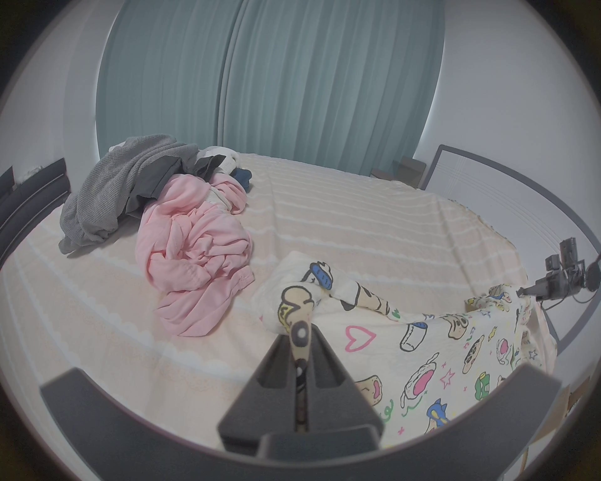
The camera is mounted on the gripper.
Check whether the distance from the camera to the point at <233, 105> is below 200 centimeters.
Yes.
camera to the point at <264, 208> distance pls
Approximately 37.6 centimeters.
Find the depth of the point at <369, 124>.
Approximately 109.4 centimeters.
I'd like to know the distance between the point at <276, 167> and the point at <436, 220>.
approx 76.8 centimeters
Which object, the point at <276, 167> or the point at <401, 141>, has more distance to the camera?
The point at <401, 141> is deeper.
